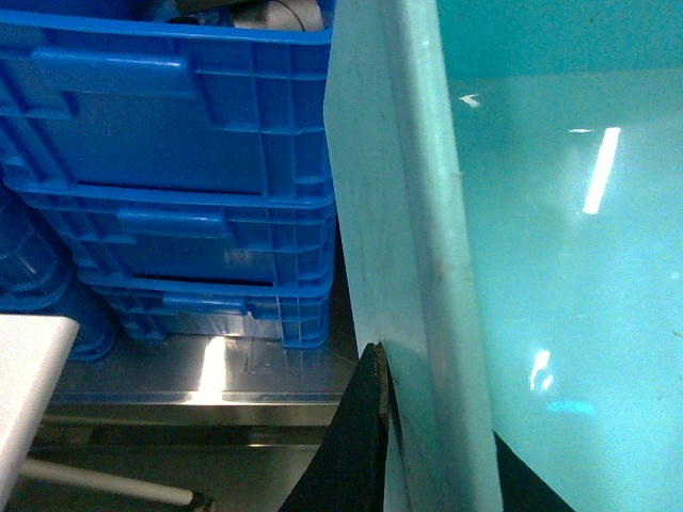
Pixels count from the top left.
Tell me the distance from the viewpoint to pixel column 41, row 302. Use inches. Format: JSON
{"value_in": 19.9}
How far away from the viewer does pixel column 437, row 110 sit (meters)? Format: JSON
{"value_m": 0.055}
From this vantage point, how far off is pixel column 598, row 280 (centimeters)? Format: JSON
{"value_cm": 16.0}
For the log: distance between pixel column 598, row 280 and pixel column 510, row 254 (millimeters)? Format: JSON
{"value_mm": 36}
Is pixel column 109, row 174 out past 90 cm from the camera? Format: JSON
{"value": false}
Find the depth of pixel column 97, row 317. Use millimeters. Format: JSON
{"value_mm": 596}
